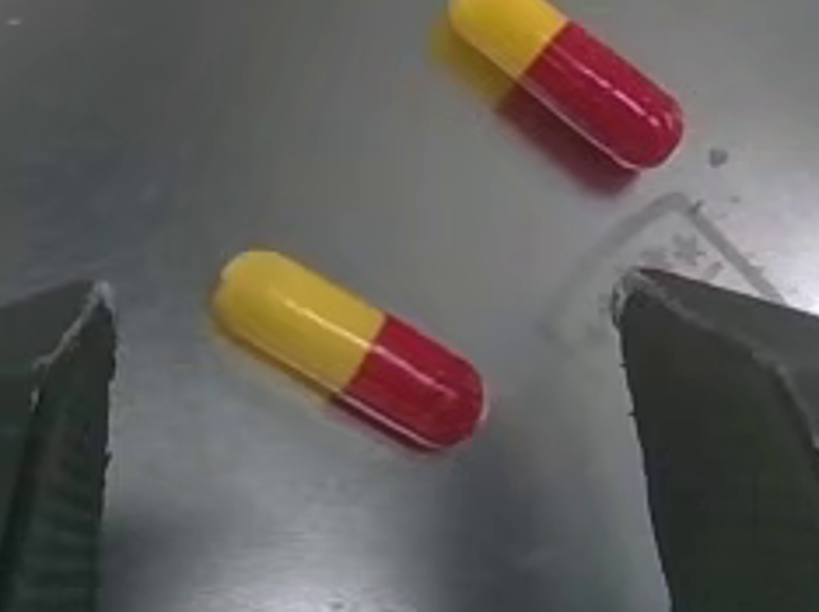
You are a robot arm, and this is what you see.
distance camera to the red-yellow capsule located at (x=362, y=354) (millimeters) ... 110
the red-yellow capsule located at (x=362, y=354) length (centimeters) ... 2.3
